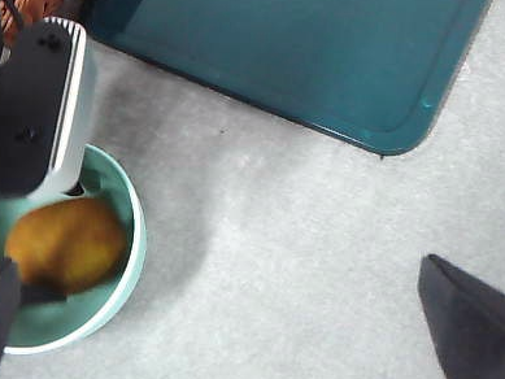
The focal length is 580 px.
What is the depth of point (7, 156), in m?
0.211
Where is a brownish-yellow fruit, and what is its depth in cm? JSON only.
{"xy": [66, 245], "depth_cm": 33.1}
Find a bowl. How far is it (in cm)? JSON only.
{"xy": [43, 325], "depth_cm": 33.2}
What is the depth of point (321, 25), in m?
0.400
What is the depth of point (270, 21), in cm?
41.1
